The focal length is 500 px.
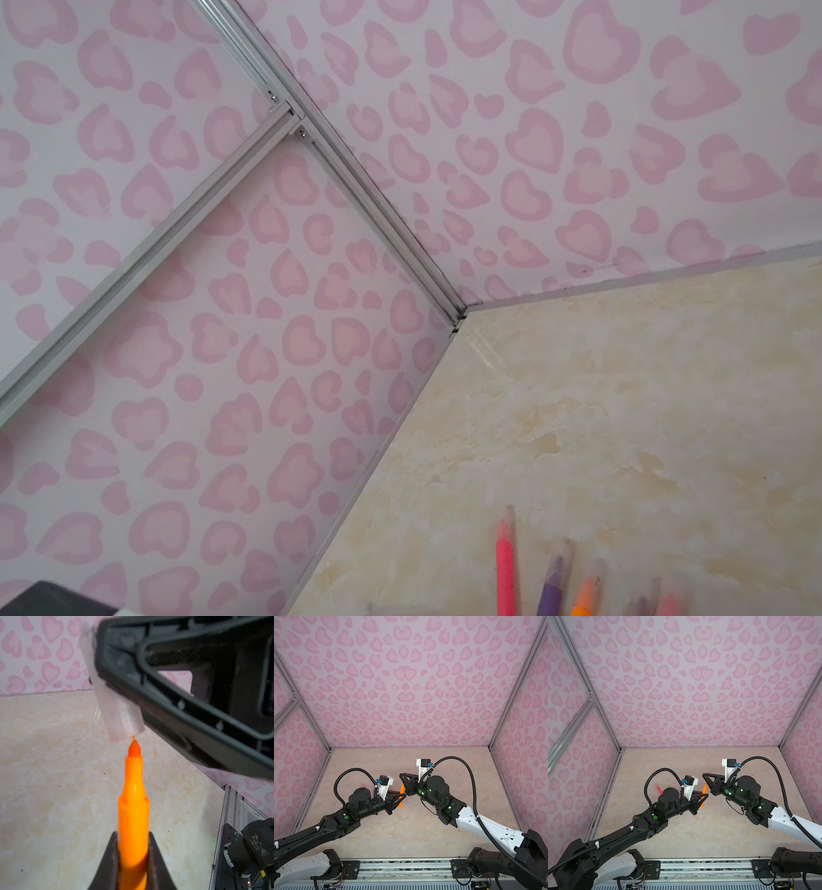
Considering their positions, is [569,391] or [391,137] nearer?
[569,391]

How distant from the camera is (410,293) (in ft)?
2.870

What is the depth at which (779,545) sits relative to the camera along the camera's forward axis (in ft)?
1.067

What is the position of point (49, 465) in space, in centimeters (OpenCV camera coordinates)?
(-41.3, 16.9, 55.4)

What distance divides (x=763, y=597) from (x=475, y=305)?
603 millimetres

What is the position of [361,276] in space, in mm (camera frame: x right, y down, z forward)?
(-81, -43, 821)

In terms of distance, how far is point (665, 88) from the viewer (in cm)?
49.5

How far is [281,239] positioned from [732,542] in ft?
2.065

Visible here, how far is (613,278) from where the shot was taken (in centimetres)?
67.5

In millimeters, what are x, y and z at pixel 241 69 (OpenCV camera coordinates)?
(-237, -308, 738)

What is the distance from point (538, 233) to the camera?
27.38 inches

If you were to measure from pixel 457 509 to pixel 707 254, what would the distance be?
38.6cm

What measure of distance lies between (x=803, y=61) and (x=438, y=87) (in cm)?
35.3

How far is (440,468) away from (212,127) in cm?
52.4

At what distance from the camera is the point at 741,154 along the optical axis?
0.494 meters

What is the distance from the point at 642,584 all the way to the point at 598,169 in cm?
40.8

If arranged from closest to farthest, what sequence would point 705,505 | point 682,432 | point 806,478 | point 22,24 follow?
point 806,478 → point 705,505 → point 682,432 → point 22,24

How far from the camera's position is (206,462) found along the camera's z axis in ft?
2.141

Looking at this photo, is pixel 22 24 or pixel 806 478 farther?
pixel 22 24

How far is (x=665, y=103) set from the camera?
50.3 centimetres

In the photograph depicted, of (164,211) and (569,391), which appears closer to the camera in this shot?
(569,391)

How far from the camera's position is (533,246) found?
718mm

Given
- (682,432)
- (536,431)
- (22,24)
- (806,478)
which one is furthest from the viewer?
(22,24)
